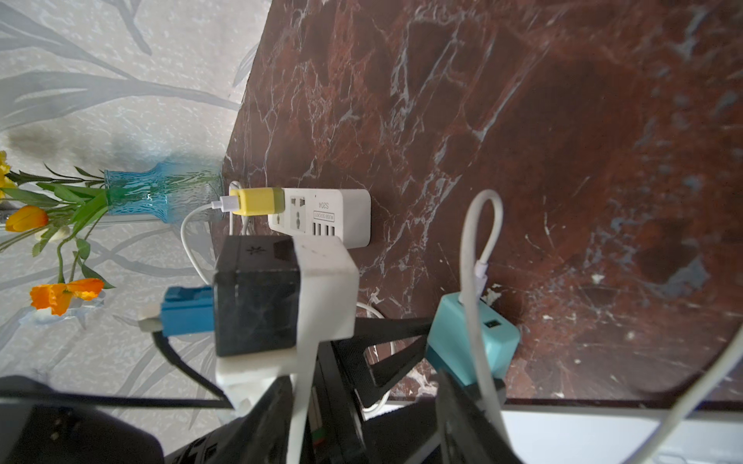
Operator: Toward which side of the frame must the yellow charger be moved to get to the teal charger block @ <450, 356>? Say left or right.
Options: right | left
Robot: right
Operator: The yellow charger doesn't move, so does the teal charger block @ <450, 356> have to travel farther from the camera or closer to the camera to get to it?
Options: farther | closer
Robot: farther
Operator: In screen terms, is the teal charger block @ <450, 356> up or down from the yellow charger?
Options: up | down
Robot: down
